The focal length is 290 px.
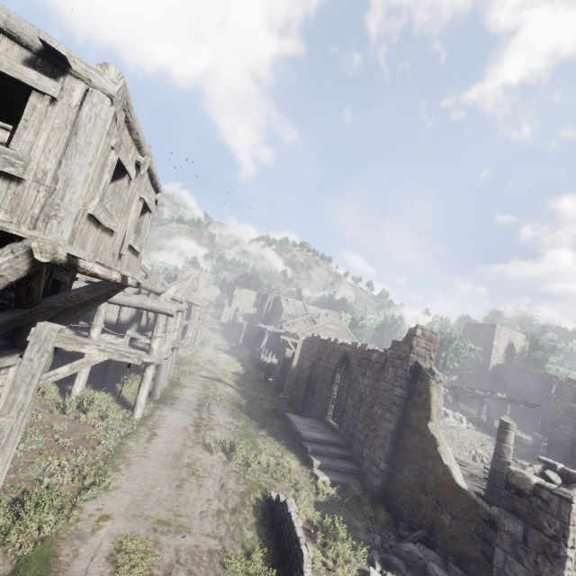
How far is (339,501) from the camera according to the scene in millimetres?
10375

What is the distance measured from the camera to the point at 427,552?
812cm

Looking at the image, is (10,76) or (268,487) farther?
(268,487)

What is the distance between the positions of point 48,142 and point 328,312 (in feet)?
239

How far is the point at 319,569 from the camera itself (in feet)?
23.7

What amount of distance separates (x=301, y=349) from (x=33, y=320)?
18.2 m

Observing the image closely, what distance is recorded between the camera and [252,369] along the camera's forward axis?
105 ft

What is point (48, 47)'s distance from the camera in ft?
13.5

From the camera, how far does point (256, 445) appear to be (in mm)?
12648

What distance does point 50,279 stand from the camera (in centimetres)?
863

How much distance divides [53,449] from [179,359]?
1701 cm

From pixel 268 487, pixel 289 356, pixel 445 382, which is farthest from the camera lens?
pixel 445 382

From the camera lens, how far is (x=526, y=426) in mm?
29812

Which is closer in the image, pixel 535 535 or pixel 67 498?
pixel 535 535

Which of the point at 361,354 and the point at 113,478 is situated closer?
the point at 113,478

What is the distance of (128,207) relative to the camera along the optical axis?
6.55 m

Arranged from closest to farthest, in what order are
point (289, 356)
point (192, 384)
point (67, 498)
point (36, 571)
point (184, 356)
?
point (36, 571), point (67, 498), point (192, 384), point (289, 356), point (184, 356)

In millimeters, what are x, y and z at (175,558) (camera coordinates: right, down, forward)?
(-2421, 5843, 6223)

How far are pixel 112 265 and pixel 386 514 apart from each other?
1180cm

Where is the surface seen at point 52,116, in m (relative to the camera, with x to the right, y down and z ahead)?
(-3.48, -2.53, 4.25)

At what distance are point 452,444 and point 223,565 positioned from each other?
19067mm

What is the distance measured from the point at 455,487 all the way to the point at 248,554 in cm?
626

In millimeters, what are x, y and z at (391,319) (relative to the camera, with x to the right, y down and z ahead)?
(15386, 4770, 43000)
